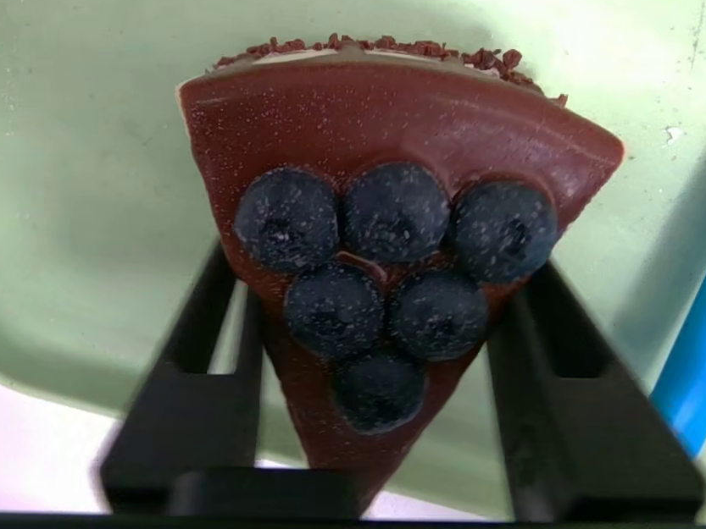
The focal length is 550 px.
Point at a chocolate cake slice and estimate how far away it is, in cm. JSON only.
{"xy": [391, 199], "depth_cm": 8.8}
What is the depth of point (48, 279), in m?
0.14
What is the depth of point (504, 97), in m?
0.09
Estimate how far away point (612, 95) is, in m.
0.12
